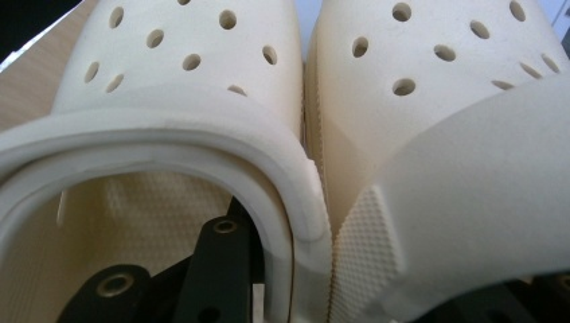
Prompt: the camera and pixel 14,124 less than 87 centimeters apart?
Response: yes

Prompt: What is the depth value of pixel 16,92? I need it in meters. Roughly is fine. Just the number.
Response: 0.41

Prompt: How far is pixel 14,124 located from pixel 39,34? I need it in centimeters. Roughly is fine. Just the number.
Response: 15

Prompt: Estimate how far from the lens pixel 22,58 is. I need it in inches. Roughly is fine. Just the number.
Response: 17

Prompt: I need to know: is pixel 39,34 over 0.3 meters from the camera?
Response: yes

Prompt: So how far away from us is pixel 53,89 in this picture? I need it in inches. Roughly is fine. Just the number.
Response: 16

